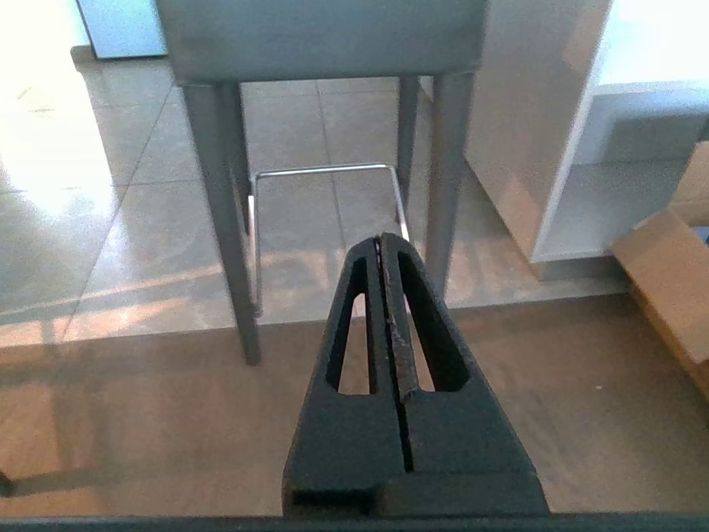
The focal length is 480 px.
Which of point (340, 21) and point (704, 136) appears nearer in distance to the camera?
point (340, 21)

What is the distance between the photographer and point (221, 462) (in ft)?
2.496

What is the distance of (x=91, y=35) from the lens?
2079mm

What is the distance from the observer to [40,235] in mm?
1197

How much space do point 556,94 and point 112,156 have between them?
1.311 meters

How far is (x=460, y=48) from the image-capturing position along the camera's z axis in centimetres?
57.2

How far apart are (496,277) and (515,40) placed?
0.492 m

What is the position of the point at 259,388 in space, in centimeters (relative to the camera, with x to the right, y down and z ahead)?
(-17.2, 22.3, 86.6)

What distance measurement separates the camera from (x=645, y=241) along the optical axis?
2.921 ft

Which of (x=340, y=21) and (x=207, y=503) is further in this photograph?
(x=207, y=503)

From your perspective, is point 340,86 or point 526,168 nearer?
point 526,168

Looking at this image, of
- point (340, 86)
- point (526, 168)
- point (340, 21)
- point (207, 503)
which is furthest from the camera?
point (340, 86)

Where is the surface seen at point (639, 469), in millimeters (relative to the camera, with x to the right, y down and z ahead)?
(450, 321, 752)

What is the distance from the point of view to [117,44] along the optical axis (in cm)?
211.9

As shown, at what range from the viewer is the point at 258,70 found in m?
0.564

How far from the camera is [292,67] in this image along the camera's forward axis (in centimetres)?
56.5

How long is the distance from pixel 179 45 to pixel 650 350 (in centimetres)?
95.9

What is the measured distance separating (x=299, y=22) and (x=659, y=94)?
0.967 metres

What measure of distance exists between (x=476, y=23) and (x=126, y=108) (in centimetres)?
160.4

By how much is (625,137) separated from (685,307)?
566 millimetres

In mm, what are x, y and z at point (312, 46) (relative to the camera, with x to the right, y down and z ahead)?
(-49, -256, 552)

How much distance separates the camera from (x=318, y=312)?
100.8cm

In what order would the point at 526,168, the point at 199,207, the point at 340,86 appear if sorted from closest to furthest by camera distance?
the point at 526,168 < the point at 199,207 < the point at 340,86
